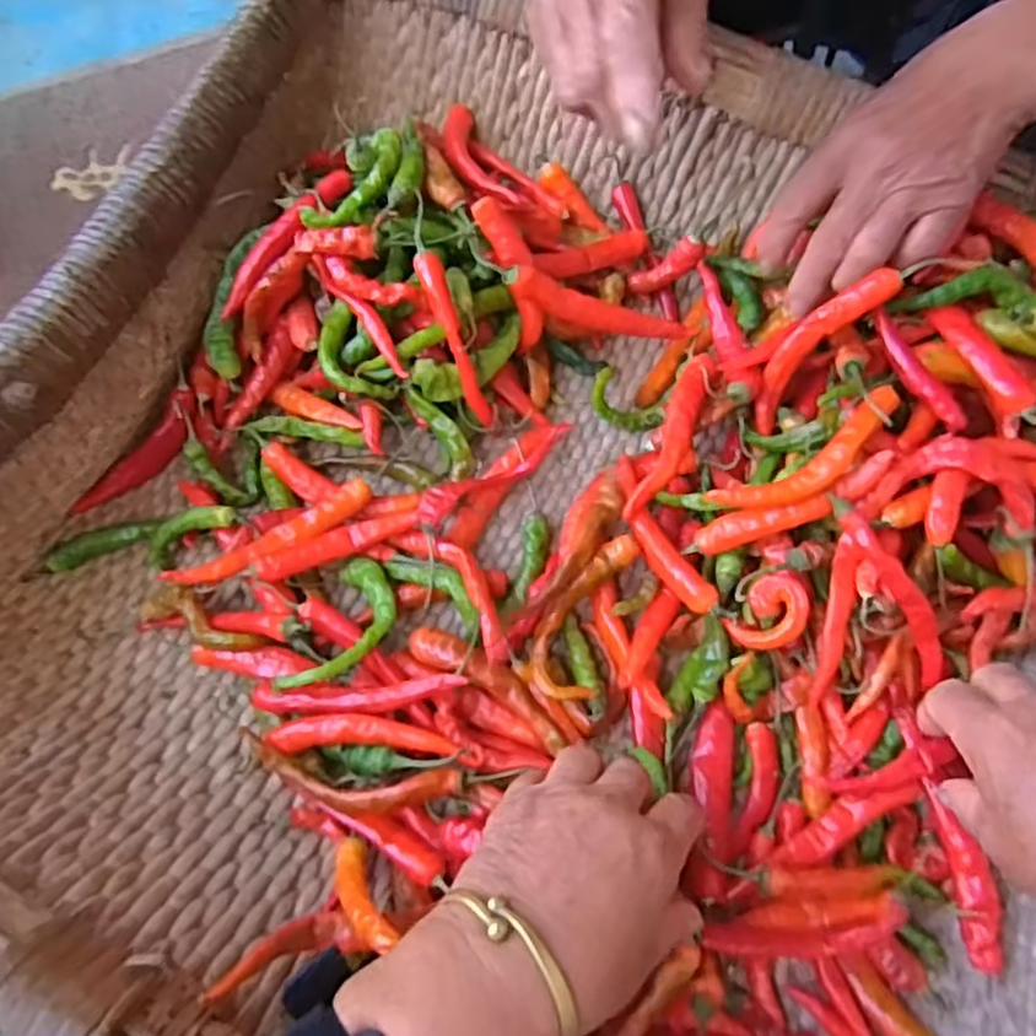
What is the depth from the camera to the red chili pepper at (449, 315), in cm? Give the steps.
Edge pixels: (417, 210), (490, 425)
Physical size across the line of sight ≈ 12.2 cm
Size in pixels = √((490 − 417)² + (425 − 210)²) = 227 px
Focal length ≈ 800 px
Depth = focal length × physical size / size in pixels = 800 × 12.2 / 227 = 43.0 cm
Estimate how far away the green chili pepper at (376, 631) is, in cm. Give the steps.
Edge pixels: (370, 558), (290, 689)
Physical size across the line of sight ≈ 7.9 cm
Size in pixels = √((370 − 290)² + (689 − 558)²) = 153 px
Depth = focal length × physical size / size in pixels = 800 × 7.9 / 153 = 41.3 cm
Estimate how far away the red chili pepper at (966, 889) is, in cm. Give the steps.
Edge pixels: (931, 782), (980, 971)
Physical size across the line of sight ≈ 8.7 cm
Size in pixels = √((980 − 931)² + (971 − 782)²) = 195 px
Depth = focal length × physical size / size in pixels = 800 × 8.7 / 195 = 35.7 cm
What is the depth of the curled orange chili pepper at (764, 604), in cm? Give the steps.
Edge pixels: (723, 620), (808, 620)
Physical size across the line of sight ≈ 4.2 cm
Size in pixels = 808 − 723 = 85 px
Depth = focal length × physical size / size in pixels = 800 × 4.2 / 85 = 39.5 cm
